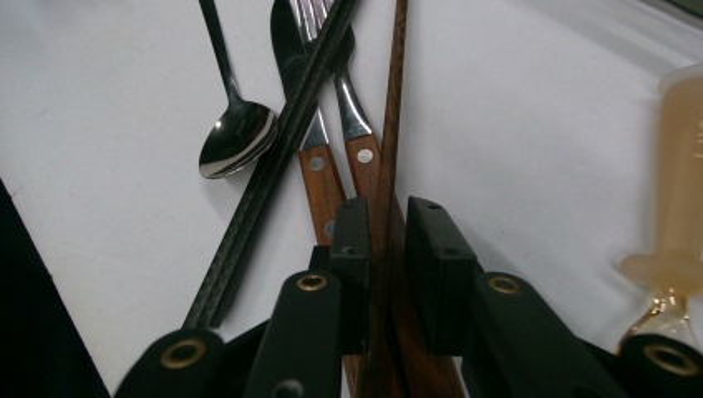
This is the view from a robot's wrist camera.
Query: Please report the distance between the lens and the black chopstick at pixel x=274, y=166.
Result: 14.5 cm.
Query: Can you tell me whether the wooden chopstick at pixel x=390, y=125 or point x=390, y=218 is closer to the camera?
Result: Point x=390, y=218.
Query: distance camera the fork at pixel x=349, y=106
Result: 15.3 cm.
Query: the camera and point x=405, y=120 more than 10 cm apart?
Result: Yes.
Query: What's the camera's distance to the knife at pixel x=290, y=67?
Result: 16.7 cm.
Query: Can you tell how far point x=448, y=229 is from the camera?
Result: 8.2 cm.
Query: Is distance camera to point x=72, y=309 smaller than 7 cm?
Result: No.
